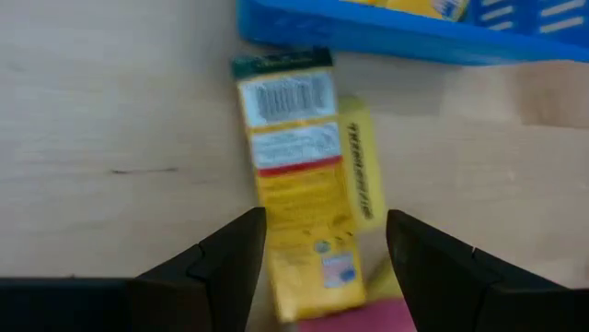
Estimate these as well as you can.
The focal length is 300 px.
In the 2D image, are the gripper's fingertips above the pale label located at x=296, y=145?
No
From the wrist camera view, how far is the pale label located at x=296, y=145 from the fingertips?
Roughly 30 mm
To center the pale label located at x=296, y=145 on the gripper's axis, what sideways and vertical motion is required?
10 mm to the left; 26 mm up
